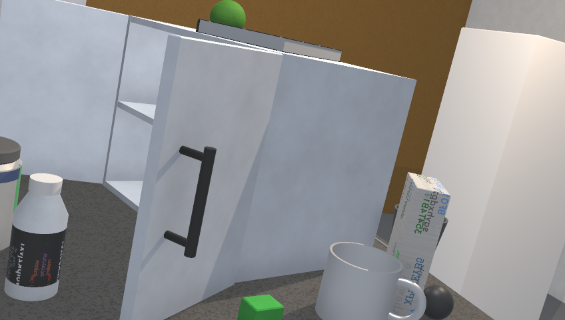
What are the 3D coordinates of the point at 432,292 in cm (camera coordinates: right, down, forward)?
(18.6, 16.4, 71.0)

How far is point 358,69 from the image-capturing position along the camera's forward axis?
731 millimetres

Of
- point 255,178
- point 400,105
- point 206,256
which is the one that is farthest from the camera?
point 400,105

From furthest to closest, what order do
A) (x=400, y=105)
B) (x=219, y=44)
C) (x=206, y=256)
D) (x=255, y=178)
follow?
1. (x=400, y=105)
2. (x=255, y=178)
3. (x=206, y=256)
4. (x=219, y=44)

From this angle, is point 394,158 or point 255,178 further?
point 394,158

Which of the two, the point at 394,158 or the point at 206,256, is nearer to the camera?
the point at 206,256

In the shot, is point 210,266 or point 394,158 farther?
point 394,158

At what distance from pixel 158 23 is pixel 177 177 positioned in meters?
0.38

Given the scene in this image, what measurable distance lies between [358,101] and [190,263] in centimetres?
30.9

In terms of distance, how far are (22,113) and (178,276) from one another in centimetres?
47.4

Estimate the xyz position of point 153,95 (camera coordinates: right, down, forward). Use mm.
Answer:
(-217, -108, 963)

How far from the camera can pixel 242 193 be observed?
643 millimetres

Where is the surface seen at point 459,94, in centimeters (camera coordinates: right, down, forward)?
(73.0, -27.1, 236.4)

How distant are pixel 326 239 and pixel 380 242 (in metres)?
0.22

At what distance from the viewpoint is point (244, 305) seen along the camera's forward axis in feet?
1.97

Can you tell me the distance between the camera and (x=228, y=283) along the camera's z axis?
675 millimetres

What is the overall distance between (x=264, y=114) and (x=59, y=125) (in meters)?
0.43

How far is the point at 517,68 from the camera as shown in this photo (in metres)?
2.10

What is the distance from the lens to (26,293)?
1.832ft

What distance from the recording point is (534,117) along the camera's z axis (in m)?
2.14

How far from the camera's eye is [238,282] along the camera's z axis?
70.5cm

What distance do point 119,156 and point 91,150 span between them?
1.80 inches

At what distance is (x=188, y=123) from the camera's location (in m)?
0.52
